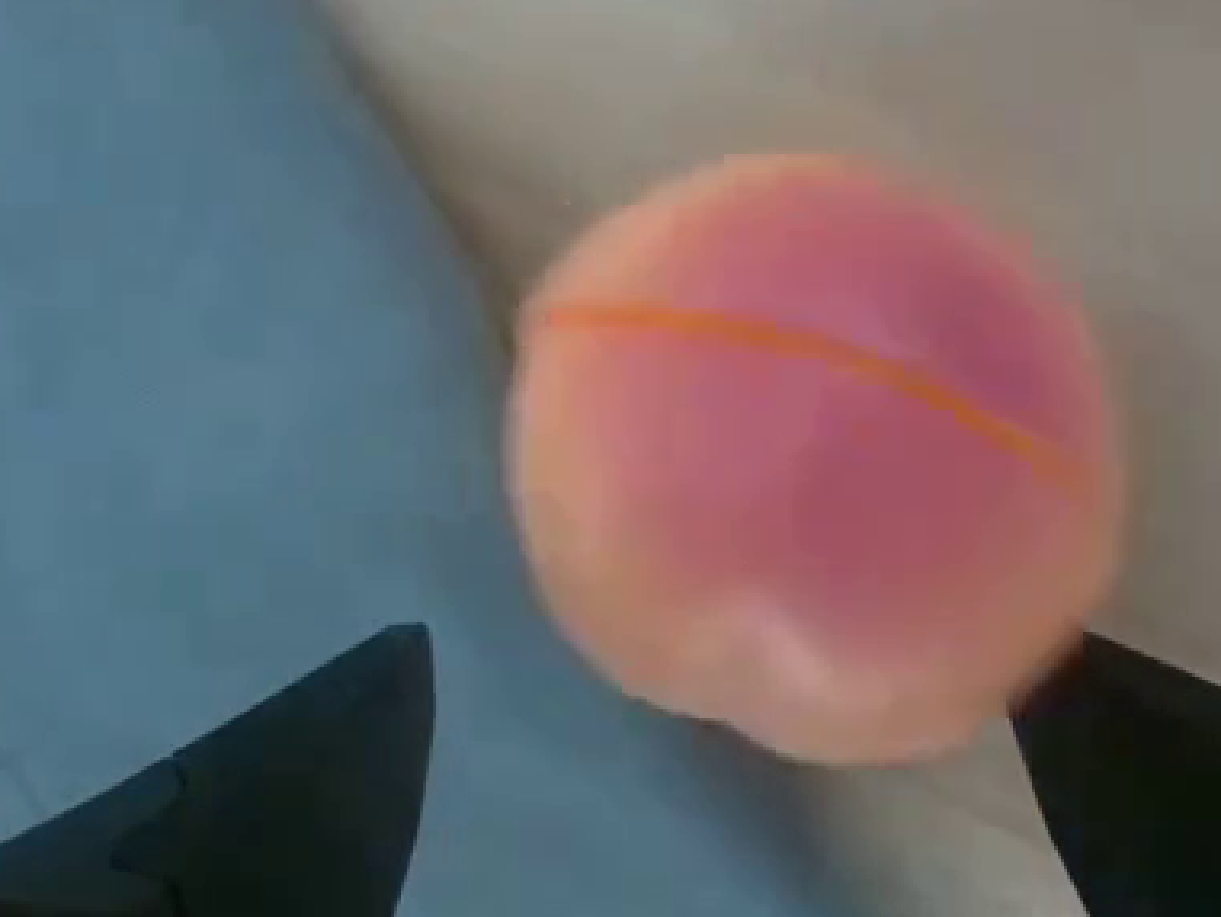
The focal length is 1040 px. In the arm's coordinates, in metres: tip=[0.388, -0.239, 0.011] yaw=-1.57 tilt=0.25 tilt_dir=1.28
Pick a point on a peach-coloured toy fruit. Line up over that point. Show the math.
Peach-coloured toy fruit: at (818, 463)
Where the gripper would land: (725, 654)
Error right in the image ≈ 0.010 m
Error up in the image ≈ 0.026 m
Image right, in the arm's axes = (cos(yaw), sin(yaw)) = (cos(-1.57), sin(-1.57)) = (0.001, -1.000)
Image up, in the arm's axes = (-sin(yaw), cos(yaw)) = (1.000, 0.001)
Move = error right × image right + error up × image up = 0.010 × (0.001, -1.000) + 0.026 × (1.000, 0.001) = (0.026, -0.010) m
New position = tip + move = (0.388, -0.239) + (0.026, -0.010) = (0.414, -0.249) m
Length of the move = √(0.026² + (-0.010)²) = 0.028 m
Lined up before the move (within 0.02 m)? 0.028 ≥ 0.02, so no
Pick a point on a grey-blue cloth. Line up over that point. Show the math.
Grey-blue cloth: at (49, 360)
Where the gripper would land: (725, 654)
Error right in the image ≈ -0.079 m
Error up in the image ≈ 0.027 m
Image right, in the arm's axes = (cos(yaw), sin(yaw)) = (cos(-1.57), sin(-1.57)) = (0.001, -1.000)
Image up, in the arm's axes = (-sin(yaw), cos(yaw)) = (1.000, 0.001)
Move = error right × image right + error up × image up = -0.079 × (0.001, -1.000) + 0.027 × (1.000, 0.001) = (0.027, 0.079) m
New position = tip + move = (0.388, -0.239) + (0.027, 0.079) = (0.415, -0.160) m
Length of the move = √(0.027² + 0.079²) = 0.083 m
Lined up before the move (within 0.02 m)? 0.083 ≥ 0.02, so no
